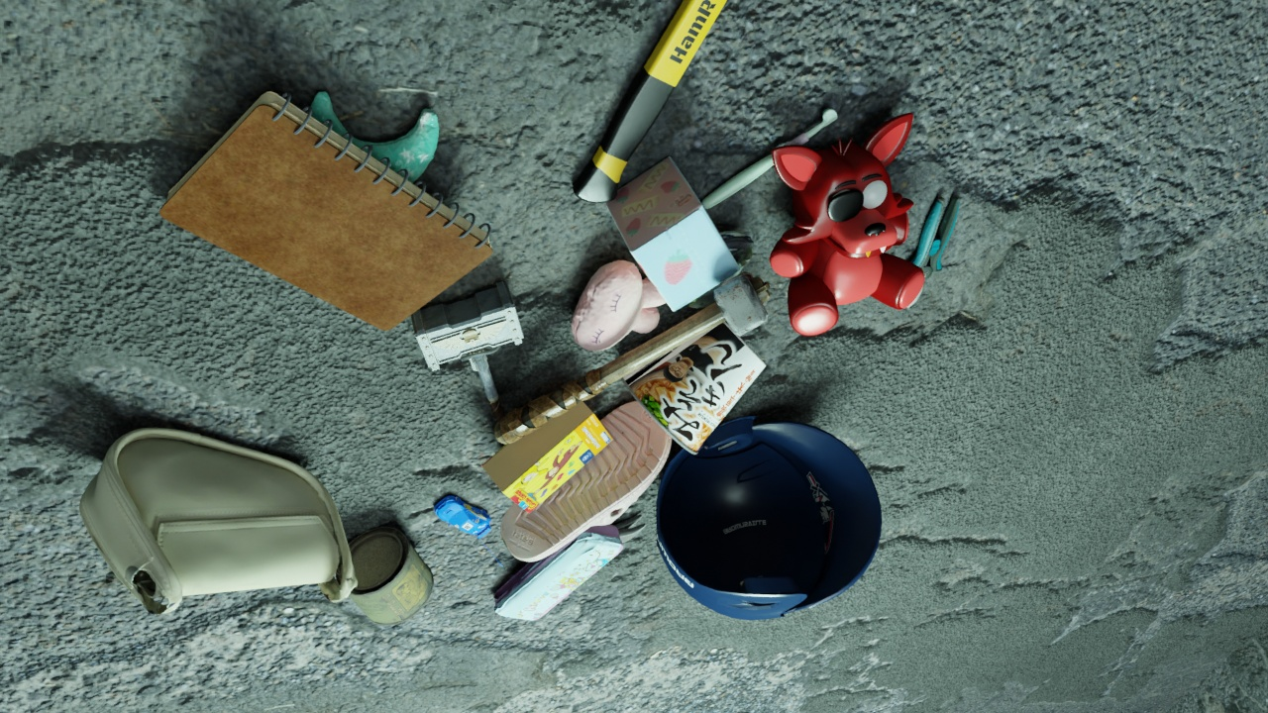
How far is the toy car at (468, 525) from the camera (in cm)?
108.1
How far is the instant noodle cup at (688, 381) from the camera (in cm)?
99.0
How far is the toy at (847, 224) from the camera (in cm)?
91.6
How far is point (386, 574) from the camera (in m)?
1.024
